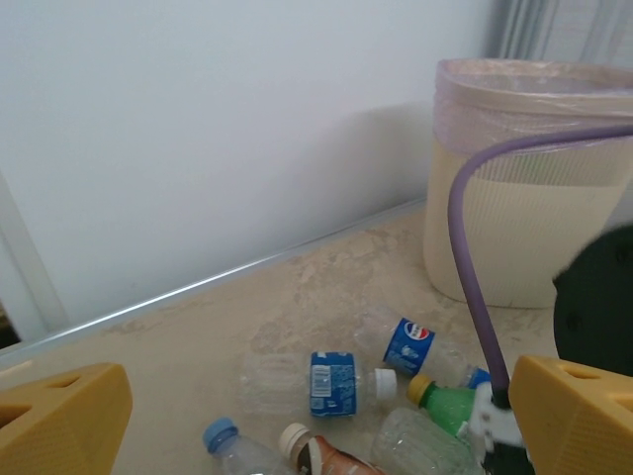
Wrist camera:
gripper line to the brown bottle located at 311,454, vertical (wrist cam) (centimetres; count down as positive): +25.4
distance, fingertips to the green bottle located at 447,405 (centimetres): 33.1
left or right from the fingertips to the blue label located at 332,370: right
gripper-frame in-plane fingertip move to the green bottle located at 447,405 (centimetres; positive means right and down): (+12.8, +23.8)
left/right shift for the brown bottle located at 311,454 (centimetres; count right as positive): -0.3
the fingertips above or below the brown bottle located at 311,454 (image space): above
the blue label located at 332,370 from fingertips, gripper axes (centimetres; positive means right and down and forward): (+1.8, +22.1, +22.0)
